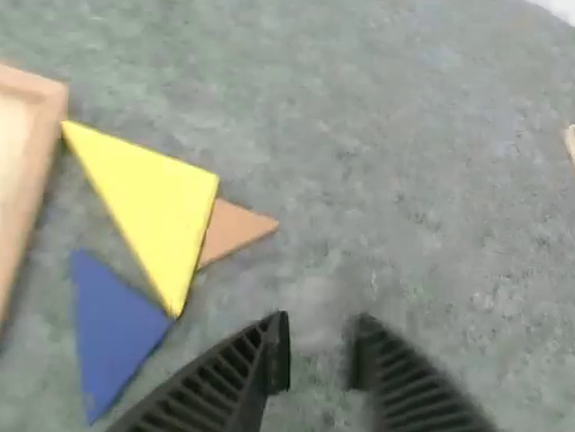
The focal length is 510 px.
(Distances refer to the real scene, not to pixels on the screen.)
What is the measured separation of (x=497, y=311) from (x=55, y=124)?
0.760 feet

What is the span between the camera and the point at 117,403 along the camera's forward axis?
7.40 inches

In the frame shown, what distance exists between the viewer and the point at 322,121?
27.4 cm

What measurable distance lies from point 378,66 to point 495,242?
0.125 meters

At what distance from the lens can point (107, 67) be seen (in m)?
0.240

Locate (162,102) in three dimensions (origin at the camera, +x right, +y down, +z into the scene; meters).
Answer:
(-0.057, -0.052, 0.244)

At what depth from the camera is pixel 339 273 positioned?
0.242 metres

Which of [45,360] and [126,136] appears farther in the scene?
[126,136]

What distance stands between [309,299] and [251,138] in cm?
8.4

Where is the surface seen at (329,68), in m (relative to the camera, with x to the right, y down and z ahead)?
(0.024, -0.084, 0.291)

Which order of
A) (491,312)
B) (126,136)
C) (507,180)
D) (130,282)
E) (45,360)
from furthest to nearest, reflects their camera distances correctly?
(507,180) → (491,312) → (126,136) → (130,282) → (45,360)

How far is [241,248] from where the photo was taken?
229mm

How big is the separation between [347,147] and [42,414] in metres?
0.182

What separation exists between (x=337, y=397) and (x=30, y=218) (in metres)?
0.142

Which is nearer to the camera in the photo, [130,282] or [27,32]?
[130,282]

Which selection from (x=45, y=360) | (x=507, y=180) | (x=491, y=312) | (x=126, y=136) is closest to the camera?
(x=45, y=360)

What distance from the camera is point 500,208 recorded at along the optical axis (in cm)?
29.9

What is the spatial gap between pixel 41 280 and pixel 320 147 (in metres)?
0.142

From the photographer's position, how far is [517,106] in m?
0.345

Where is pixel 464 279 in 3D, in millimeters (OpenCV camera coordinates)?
(95, 34, 268)

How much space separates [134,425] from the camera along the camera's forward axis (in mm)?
84

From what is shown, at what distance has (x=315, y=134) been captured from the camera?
270 mm

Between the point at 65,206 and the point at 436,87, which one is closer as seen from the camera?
the point at 65,206
